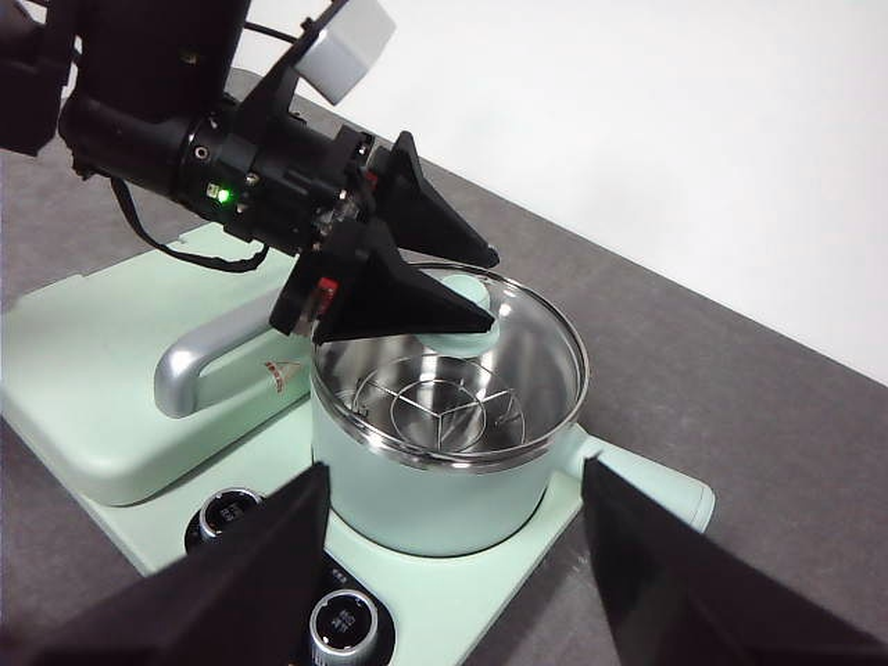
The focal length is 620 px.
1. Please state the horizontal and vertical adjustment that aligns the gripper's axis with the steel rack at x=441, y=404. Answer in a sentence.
It's 0.9 centimeters to the left and 12.2 centimeters down in the gripper's frame.
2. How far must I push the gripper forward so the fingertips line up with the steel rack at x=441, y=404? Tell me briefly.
Around 26.1 centimeters to go.
